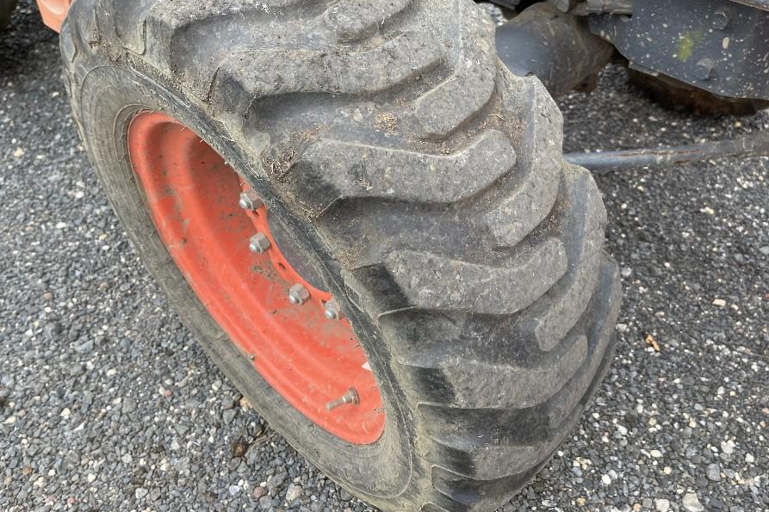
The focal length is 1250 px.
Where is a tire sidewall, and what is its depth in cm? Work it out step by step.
Location: (123, 192)
Edge pixels: (88, 72), (399, 495)
Apparent size = √((399 - 88)² + (495 - 72)²) = 525 px
True size ≈ 50.2 cm
Depth = focal length × true size / apparent size = 1250 × 50.2 / 525 = 119.5 cm
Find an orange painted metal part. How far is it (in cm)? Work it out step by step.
Location: (251, 279)
Edge pixels: (134, 118), (369, 441)
Apparent size = √((369 - 134)² + (441 - 118)²) = 399 px
True size ≈ 42.0 cm
Depth = focal length × true size / apparent size = 1250 × 42.0 / 399 = 131.6 cm
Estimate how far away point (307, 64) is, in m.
0.99
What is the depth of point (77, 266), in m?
1.53
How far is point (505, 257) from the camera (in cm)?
101.6
